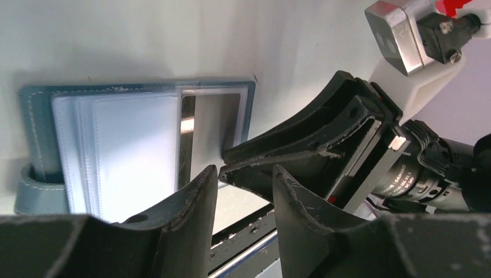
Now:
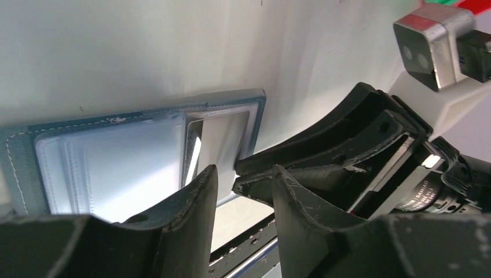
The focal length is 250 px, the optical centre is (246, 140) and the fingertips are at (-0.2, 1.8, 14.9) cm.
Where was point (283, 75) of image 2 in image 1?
[271, 62]
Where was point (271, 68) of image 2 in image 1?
[259, 55]
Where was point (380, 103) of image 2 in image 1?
[356, 90]
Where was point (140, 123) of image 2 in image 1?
[141, 94]
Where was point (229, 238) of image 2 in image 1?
[228, 224]
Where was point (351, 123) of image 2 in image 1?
[329, 110]
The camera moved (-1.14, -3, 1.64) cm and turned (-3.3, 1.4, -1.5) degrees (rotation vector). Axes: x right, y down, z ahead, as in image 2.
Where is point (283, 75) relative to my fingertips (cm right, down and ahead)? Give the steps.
Same point in image 1: (271, 62)
Lens distortion: small
Without the rotation = (271, 62) rotated by (3.3, -1.4, 1.5) degrees = (268, 47)
Disparity in y = 47 − 75 = -28 px
Pixels from centre = 47 − 140 = -93 px
Depth = (focal length × move down − pixels from centre × move ahead) / disparity = (250 × (-3) − (-93) × 1.64) / (-28) = (-750 − (-152.52)) / (-28) = -597.48 / (-28) = 21.3 cm
Right of the camera = (x − centre x) × depth / focal length = (283 − 246) × 21.3 / 250 = 3.2 cm
Down from the camera = (y − centre y) × depth / focal length = (75 − 140) × 21.3 / 250 = -5.5 cm
Offset = (right, down, depth) − fingertips = (3.2, -5.5, 21.3) − (-0.2, 1.8, 14.9) = (3.4, -7.3, 6.4) cm
Would the fingertips close on that exact spot? no
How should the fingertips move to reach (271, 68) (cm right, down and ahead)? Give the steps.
Same point in image 1: (259, 55)
Lens distortion: small
Without the rotation = (259, 55) rotated by (3.3, -1.4, 1.5) degrees = (256, 39)
Disparity in y = 39 − 68 = -29 px
Pixels from centre = 39 − 140 = -101 px
Depth = (focal length × move down − pixels from centre × move ahead) / disparity = (250 × (-3) − (-101) × 1.64) / (-29) = (-750 − (-165.64)) / (-29) = -584.36 / (-29) = 20.2 cm
Right of the camera = (x − centre x) × depth / focal length = (271 − 246) × 20.2 / 250 = 2.0 cm
Down from the camera = (y − centre y) × depth / focal length = (68 − 140) × 20.2 / 250 = -5.8 cm
Offset = (right, down, depth) − fingertips = (2.0, -5.8, 20.2) − (-0.2, 1.8, 14.9) = (2.2, -7.6, 5.3) cm
Would the fingertips close on that exact spot? no
